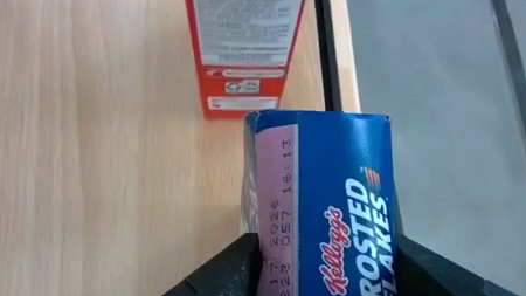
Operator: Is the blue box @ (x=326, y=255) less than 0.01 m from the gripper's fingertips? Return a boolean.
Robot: False
